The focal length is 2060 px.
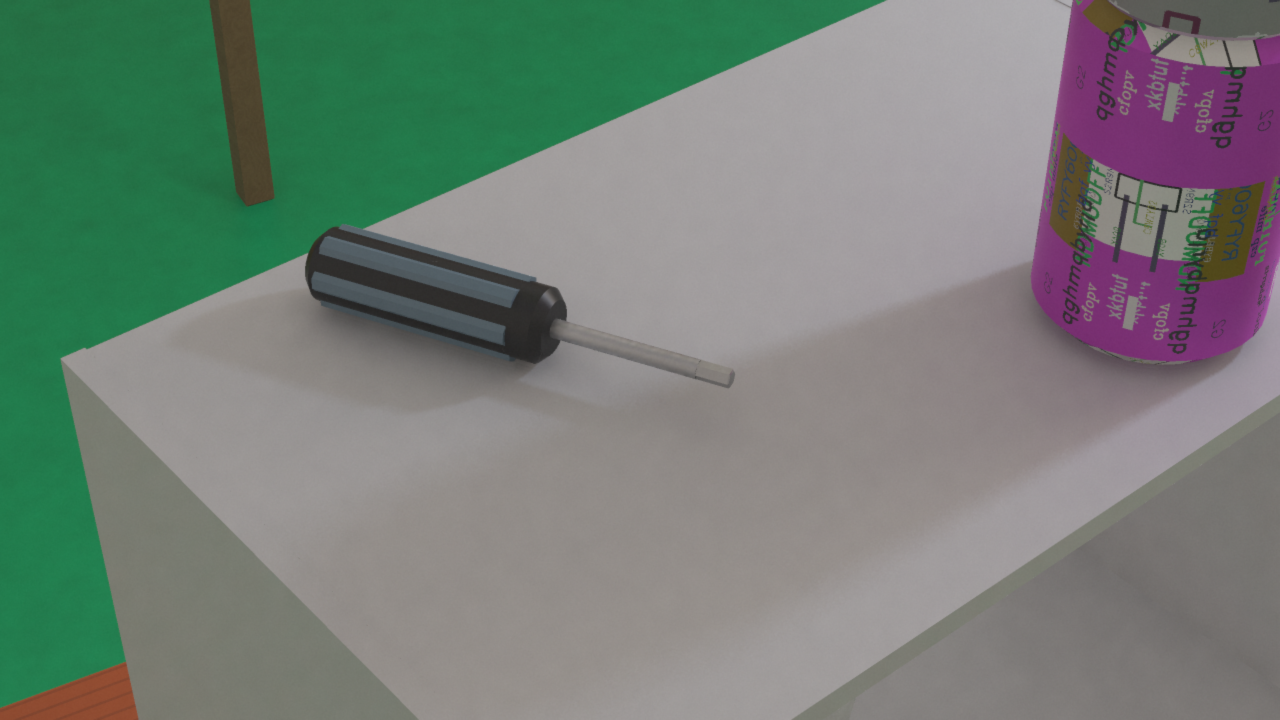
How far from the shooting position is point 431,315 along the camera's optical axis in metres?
0.592

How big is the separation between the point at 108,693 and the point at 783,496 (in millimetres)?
708

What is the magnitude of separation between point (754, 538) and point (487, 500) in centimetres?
7.3

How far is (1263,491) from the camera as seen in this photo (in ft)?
2.593

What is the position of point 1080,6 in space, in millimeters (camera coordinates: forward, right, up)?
(555, 119, 95)

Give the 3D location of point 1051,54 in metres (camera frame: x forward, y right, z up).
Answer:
(0.740, 0.148, 0.110)

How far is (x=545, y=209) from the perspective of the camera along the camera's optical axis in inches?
26.02

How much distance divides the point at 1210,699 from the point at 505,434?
0.382m

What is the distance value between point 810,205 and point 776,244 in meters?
0.025

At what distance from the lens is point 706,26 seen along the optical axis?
3.500 m

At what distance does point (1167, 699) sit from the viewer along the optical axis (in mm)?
822

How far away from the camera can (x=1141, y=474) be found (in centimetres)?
56.2

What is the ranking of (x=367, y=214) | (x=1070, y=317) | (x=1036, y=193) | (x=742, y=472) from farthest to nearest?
(x=367, y=214) > (x=1036, y=193) > (x=1070, y=317) > (x=742, y=472)

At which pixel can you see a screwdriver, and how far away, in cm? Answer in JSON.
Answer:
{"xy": [465, 302], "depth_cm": 58.8}

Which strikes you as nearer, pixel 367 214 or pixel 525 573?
pixel 525 573

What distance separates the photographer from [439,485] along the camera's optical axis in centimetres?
55.7

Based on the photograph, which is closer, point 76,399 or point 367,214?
point 76,399

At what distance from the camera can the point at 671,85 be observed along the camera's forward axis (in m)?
3.347
